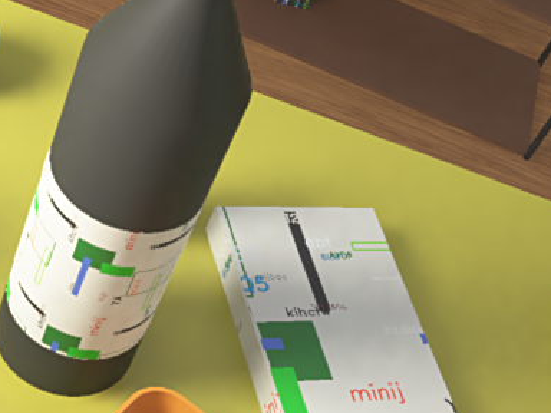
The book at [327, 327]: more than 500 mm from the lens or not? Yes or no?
Yes
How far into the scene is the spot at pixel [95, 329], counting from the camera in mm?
About 757 mm
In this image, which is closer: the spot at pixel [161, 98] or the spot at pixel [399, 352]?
The spot at pixel [161, 98]
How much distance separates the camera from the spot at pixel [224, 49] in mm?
About 643 mm
